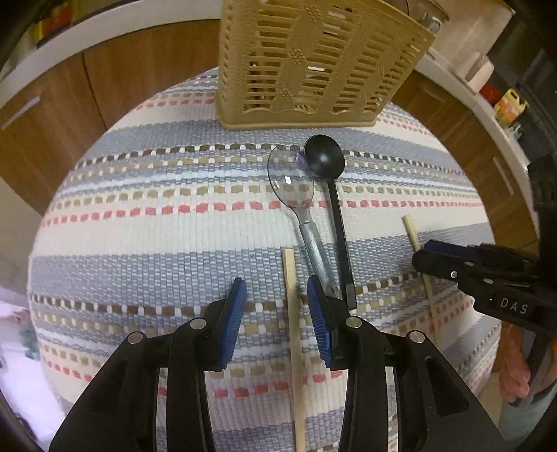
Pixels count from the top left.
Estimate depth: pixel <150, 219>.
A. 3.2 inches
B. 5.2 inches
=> B. 5.2 inches
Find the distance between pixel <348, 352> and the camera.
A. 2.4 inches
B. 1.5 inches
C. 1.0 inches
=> A. 2.4 inches
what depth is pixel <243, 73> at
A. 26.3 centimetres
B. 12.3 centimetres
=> B. 12.3 centimetres
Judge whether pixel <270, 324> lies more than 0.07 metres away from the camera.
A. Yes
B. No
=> A. Yes
